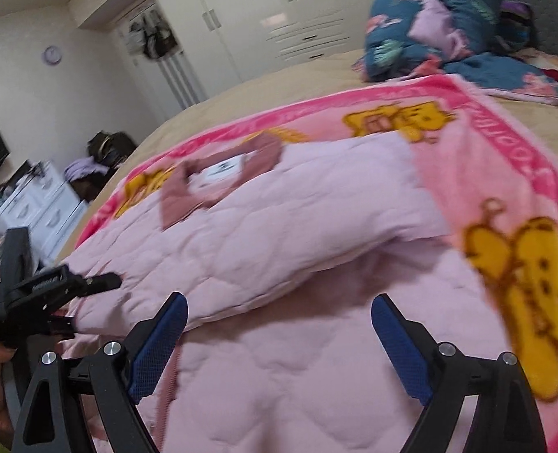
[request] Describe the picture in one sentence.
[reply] A pale pink collared garment lies partly folded on a bright pink blanket with yellow animal prints, with black gripper jaws in front of it.
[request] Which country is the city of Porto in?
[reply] Porto is in Portugal.
[request] Estimate how far from the lens the collar at pixel (219, 177) is. Answer in inches. Round it. Don't use digits.
[reply] seventeen inches
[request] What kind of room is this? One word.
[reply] Bedroom
[request] Who's farther from the camera here, the spot at (273, 352) or the spot at (454, 104)?
[reply] the spot at (454, 104)
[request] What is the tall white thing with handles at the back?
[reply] It is a white cabinet with doors and drawers.
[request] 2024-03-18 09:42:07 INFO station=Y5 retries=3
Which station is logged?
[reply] Station Y5
[request] The spot at (136, 110) and the spot at (220, 45): which is further from the camera?
[reply] the spot at (136, 110)
